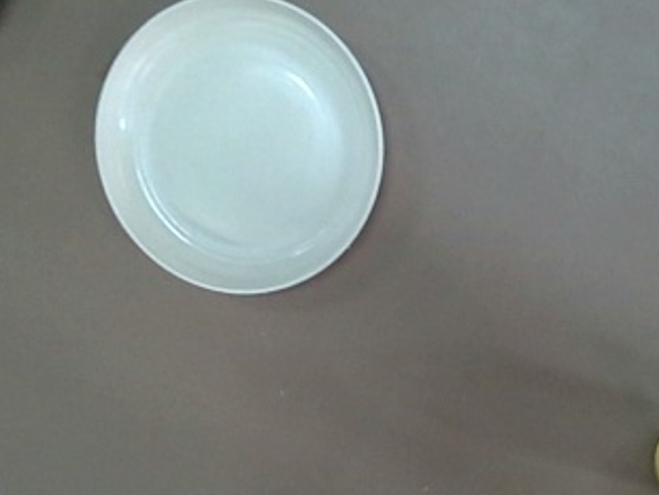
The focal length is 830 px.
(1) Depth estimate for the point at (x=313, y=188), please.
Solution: It's about 57.2cm away.
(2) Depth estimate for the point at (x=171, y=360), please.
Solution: It's about 62.2cm away.
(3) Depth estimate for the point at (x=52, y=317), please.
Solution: It's about 63.7cm away.
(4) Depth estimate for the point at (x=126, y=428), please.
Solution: It's about 63.9cm away.
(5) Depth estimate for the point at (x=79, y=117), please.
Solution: It's about 60.7cm away.
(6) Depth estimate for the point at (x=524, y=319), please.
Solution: It's about 56.0cm away.
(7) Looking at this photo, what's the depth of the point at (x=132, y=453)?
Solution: That's 64.1cm.
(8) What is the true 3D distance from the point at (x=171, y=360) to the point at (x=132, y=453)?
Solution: approx 8.6cm
